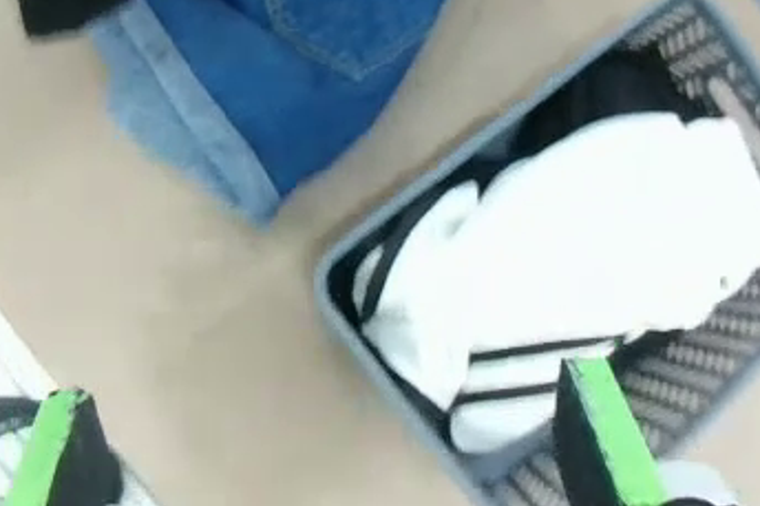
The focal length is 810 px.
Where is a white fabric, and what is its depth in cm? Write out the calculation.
Pixel: (639, 224)
Edge pixels: (520, 161), (599, 336)
Apparent size = sqrt((599 - 520)^2 + (336 - 161)^2) = 192 px
Actual size: about 10.6 cm
Distance = focal length * actual size / apparent size = 810 * 10.6 / 192 = 44.7 cm
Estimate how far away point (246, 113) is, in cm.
50.5
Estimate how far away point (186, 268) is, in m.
0.523
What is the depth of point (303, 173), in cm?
51.8
